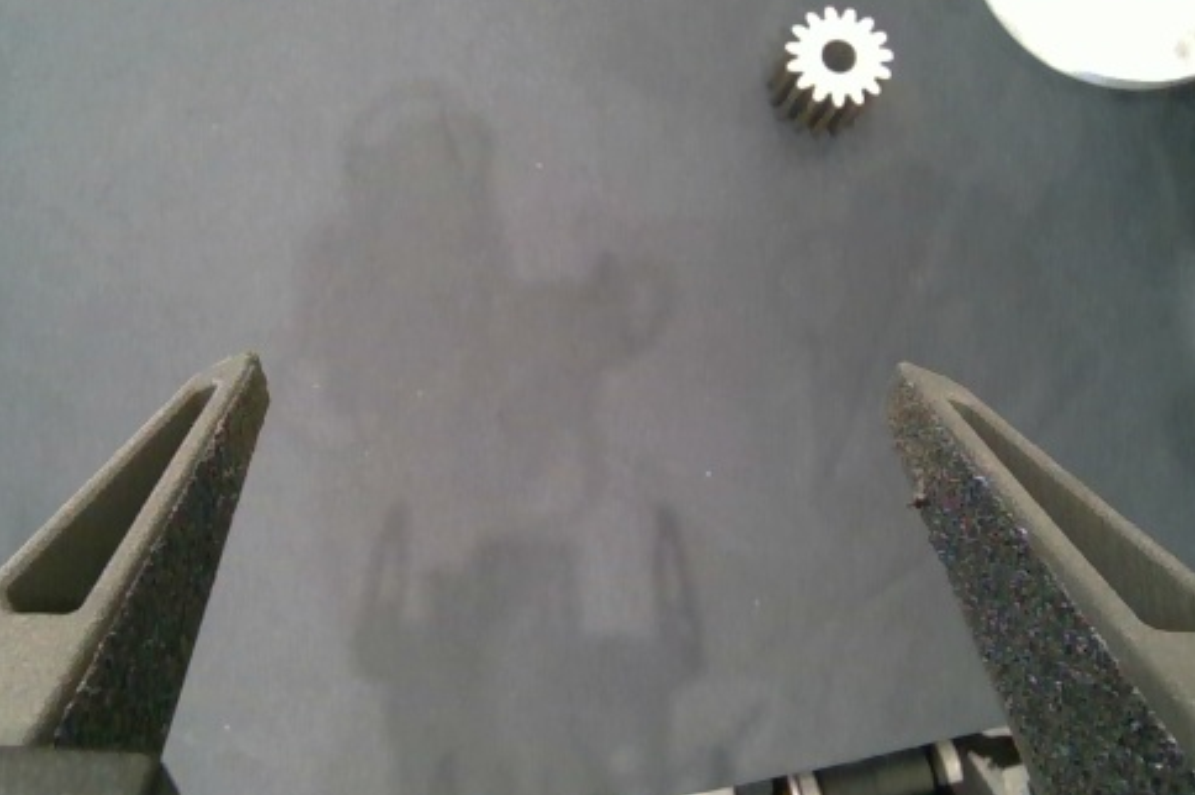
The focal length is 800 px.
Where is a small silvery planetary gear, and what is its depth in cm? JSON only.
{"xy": [835, 60], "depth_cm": 33.2}
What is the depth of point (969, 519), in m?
0.10
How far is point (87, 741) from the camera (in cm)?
7.1
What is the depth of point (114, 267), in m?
0.33
